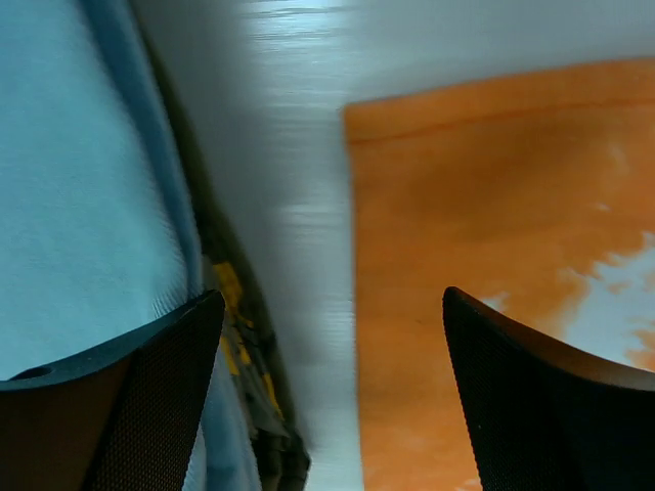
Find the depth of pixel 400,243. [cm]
Measured from the camera, pixel 400,243 is 18.1 cm away.
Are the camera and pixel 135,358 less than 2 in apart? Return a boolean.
False
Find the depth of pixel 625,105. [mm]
Pixel 625,105 sits 142 mm from the camera.
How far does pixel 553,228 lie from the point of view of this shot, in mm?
The estimated depth of pixel 553,228 from the camera is 168 mm.
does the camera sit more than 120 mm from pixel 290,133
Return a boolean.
True
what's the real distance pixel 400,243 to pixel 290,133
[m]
Going straight from pixel 400,243 to pixel 290,133 covers 0.068 m.
